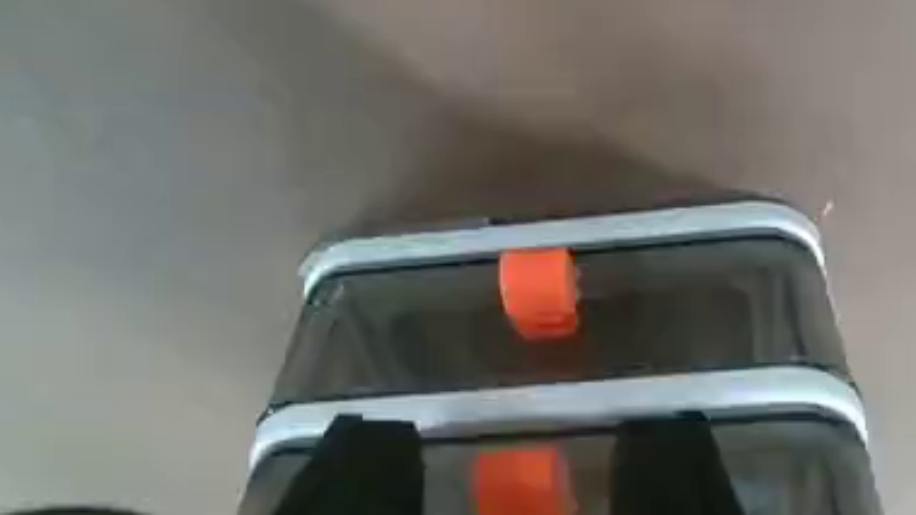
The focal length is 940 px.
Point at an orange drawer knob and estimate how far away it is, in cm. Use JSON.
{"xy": [520, 494], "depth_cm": 16.1}
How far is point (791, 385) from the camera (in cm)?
18.2
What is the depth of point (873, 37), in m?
0.19
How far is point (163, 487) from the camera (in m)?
0.31
